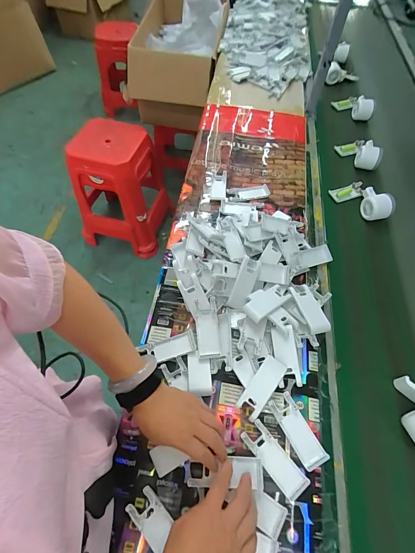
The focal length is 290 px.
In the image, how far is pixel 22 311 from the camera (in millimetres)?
252

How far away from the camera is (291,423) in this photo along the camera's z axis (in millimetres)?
457

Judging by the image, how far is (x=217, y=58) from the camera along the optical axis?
1.09 m

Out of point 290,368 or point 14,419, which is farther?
point 290,368

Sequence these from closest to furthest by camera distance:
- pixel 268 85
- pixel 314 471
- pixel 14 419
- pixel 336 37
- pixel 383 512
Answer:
pixel 14 419 < pixel 314 471 < pixel 383 512 < pixel 336 37 < pixel 268 85

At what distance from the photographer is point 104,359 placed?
0.36 m

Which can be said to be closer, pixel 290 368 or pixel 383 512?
pixel 290 368

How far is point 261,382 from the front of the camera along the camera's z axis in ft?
1.55

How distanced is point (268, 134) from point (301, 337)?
2.039ft

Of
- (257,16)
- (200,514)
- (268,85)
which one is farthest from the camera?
(257,16)

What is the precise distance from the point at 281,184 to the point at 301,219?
0.12 m

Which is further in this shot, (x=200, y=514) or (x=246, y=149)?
(x=246, y=149)

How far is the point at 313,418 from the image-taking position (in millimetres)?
466

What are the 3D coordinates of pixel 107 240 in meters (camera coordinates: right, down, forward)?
(-0.521, -0.188, 1.513)

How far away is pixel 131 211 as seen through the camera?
1.30 metres

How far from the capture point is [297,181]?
0.75 metres

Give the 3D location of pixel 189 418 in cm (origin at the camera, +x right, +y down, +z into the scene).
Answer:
(-2.4, 19.3, 39.1)

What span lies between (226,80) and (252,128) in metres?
0.25

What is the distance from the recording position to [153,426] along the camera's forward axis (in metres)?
0.38

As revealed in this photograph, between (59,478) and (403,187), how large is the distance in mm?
1125

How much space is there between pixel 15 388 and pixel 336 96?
1.19 m

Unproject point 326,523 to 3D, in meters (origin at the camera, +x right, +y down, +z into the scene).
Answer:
(0.164, 0.340, 0.399)

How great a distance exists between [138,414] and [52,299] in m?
0.19
